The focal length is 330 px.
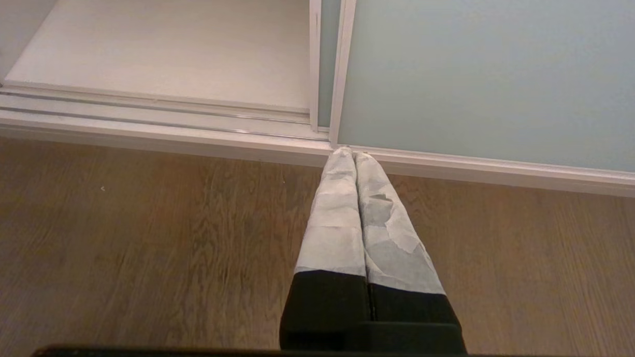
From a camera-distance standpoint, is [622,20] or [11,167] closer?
[622,20]

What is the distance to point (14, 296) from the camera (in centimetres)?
63.7

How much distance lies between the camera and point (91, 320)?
0.624m

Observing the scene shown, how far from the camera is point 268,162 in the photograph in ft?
2.566

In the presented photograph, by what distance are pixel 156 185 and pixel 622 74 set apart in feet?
2.876

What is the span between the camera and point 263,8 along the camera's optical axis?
0.891 m

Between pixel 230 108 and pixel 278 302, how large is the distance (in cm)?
43.3

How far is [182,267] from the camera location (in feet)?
2.204

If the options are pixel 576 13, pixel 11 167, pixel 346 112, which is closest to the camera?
pixel 576 13

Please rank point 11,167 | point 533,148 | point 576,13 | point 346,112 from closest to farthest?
1. point 576,13
2. point 346,112
3. point 533,148
4. point 11,167

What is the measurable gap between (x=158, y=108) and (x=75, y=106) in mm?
185

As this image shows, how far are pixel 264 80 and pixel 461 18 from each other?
48.0 centimetres

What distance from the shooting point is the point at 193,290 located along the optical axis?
65.4cm

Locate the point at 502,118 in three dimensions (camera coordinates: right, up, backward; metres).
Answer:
(0.330, 0.106, -0.591)

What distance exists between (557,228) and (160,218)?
2.892 ft

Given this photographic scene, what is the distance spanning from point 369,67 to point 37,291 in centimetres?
74.2

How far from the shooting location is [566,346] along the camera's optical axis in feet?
2.099

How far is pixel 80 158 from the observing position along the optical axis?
76.7 centimetres

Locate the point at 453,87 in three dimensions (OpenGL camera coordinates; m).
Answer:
(0.218, 0.146, -0.533)

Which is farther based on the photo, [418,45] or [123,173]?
[123,173]

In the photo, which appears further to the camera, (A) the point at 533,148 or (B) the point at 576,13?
(A) the point at 533,148

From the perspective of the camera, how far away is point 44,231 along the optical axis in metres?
0.692

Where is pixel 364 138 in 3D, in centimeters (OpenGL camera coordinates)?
(9.5, 8.1, -67.7)
